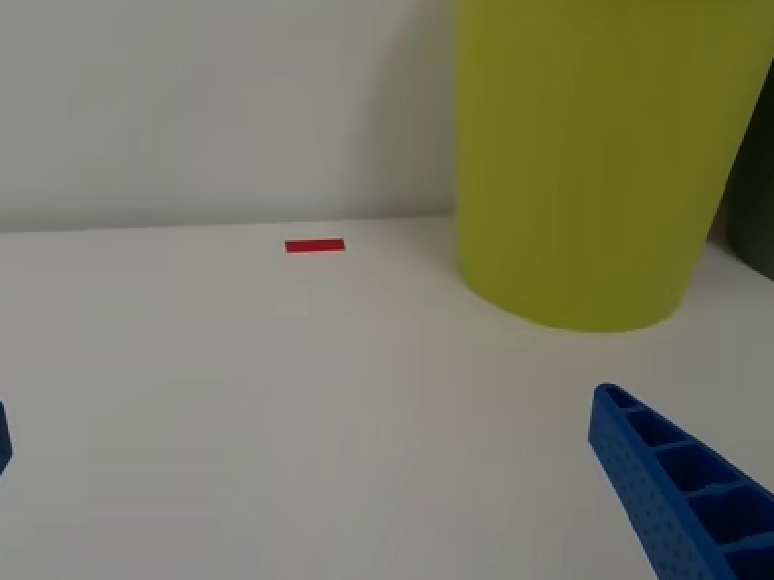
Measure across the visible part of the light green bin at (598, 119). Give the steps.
True size ≈ 16.7 cm
Edge pixels: (456, 126), (747, 126)
Size in the image = 747 - 456 = 291 px
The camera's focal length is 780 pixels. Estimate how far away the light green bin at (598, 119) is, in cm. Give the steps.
Distance = focal length × true size / size in the image = 780 × 16.7 / 291 = 44.8 cm
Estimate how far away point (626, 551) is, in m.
0.349
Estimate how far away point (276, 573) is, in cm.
34.2
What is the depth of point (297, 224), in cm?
64.2
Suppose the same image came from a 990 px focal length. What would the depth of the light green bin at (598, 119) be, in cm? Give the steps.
Distance = focal length × true size / size in the image = 990 × 16.7 / 291 = 56.8 cm
